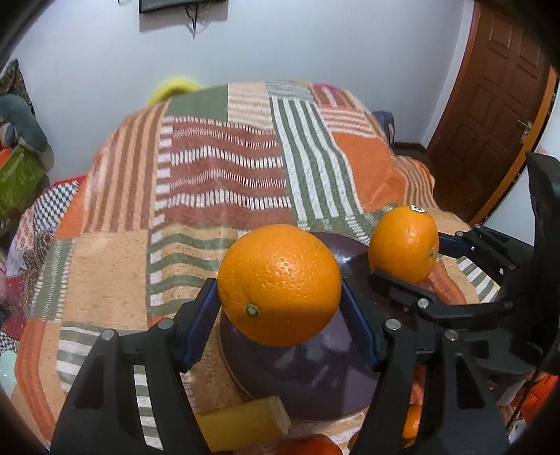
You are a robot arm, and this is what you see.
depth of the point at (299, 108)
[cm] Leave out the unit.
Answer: 39.1
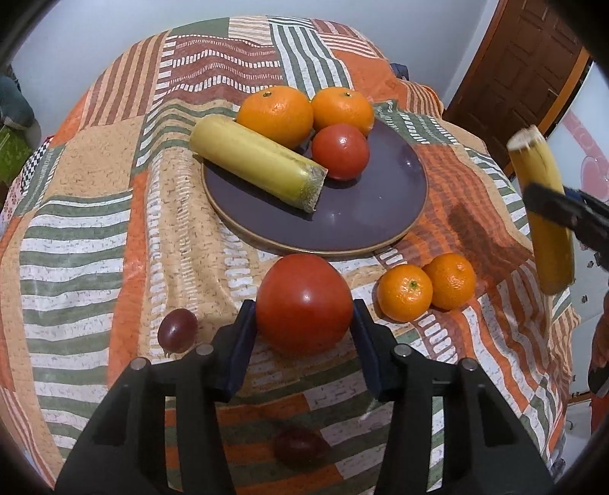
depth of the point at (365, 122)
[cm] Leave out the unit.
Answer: 18.7
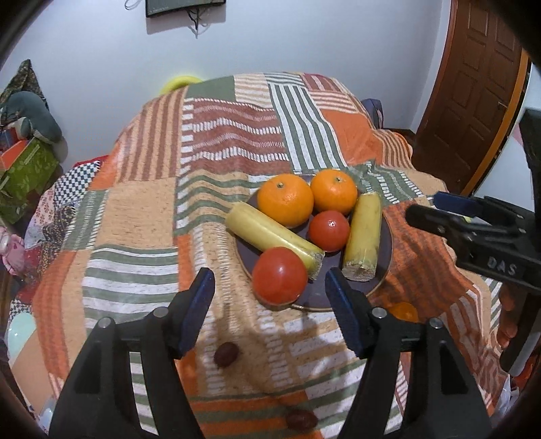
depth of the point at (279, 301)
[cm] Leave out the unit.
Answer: 16.2
